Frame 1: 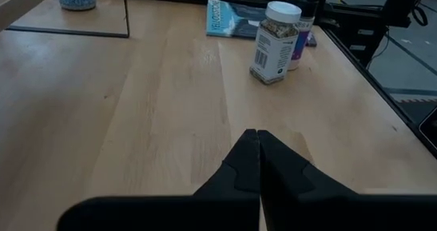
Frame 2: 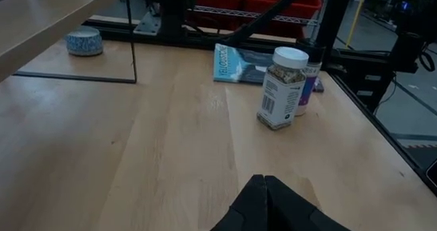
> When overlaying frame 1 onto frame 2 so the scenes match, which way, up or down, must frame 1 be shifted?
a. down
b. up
a
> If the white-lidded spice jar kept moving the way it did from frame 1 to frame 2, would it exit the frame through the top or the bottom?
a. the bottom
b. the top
a
